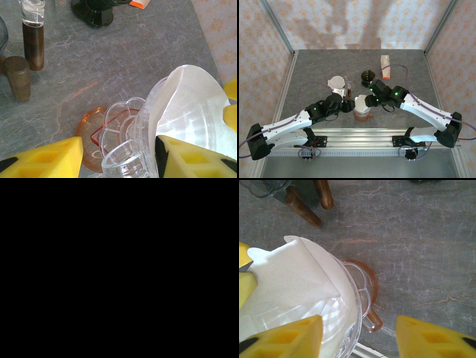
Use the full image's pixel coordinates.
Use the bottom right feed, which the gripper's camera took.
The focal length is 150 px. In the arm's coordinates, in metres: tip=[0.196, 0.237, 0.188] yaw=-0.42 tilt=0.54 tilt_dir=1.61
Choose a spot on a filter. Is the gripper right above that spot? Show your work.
Filter: pixel (287, 280)
Where the gripper would land: (384, 289)
Gap right in the image ~ -0.064 m
Gap up in the image ~ 0.025 m
Image right, in the arm's axes = (cos(yaw), sin(yaw)) = (cos(-0.42), sin(-0.42)) = (0.913, -0.408)
Image up, in the arm's axes = (-sin(yaw), cos(yaw)) = (0.408, 0.913)
Move = gap right * image right + gap up * image up = -0.064 * (0.913, -0.408) + 0.025 * (0.408, 0.913) = (-0.048, 0.049) m
Target = tip + move = (0.196, 0.237) + (-0.048, 0.049) = (0.148, 0.286) m
Length of the move = sqrt((-0.048)**2 + 0.049**2) = 0.069 m
Lined up (within 0.02 m)? 0.069 >= 0.02, so no
